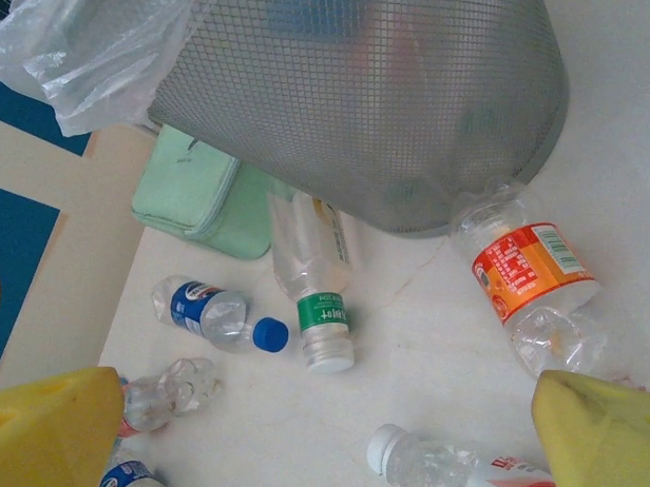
Q1. How far is the spot at (361, 103) away from the spot at (142, 381) in cm?
A1. My estimate is 44.2 cm.

Q2. Say the depth of the orange-labelled bottle located at (535, 278). Use cm.
A2. Looks like 22.3 cm.

Q3. Judging by depth only, is the spot at (400, 289) nearer to the viewer than the spot at (38, 111)? Write 1 for yes and 0 for no.
A3. 1

